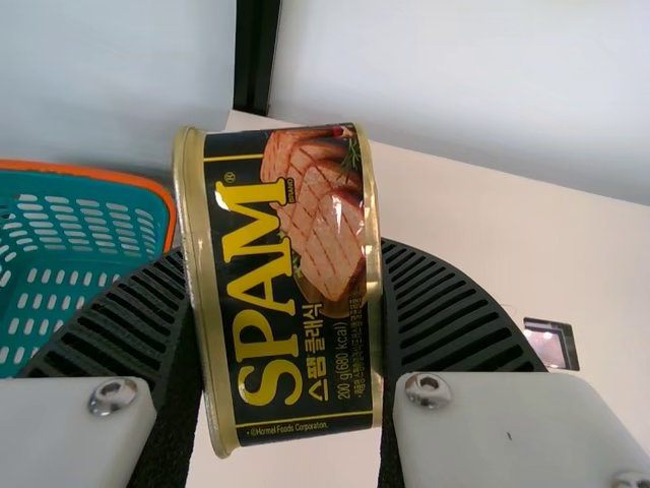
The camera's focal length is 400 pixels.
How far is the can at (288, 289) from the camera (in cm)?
10.1
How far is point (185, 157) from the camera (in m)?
0.092
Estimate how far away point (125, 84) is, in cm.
51.0
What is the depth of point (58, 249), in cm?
55.3
